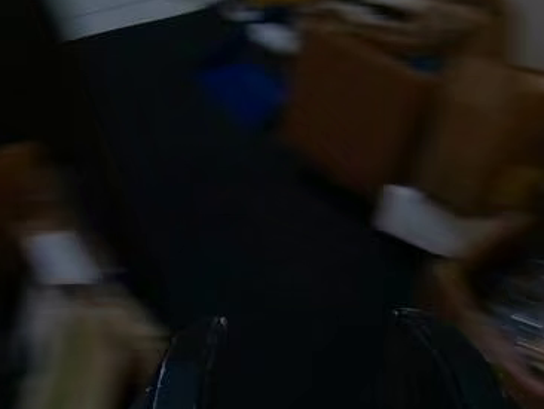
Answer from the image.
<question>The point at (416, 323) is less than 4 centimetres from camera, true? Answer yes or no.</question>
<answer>no</answer>
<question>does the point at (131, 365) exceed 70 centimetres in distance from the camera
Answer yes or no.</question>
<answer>no</answer>
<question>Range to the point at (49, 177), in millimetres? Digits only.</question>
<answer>371</answer>
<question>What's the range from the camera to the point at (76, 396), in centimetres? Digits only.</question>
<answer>32.0</answer>
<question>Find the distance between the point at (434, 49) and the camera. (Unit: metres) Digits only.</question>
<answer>0.924</answer>
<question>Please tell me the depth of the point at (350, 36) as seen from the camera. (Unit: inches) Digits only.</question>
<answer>37.7</answer>
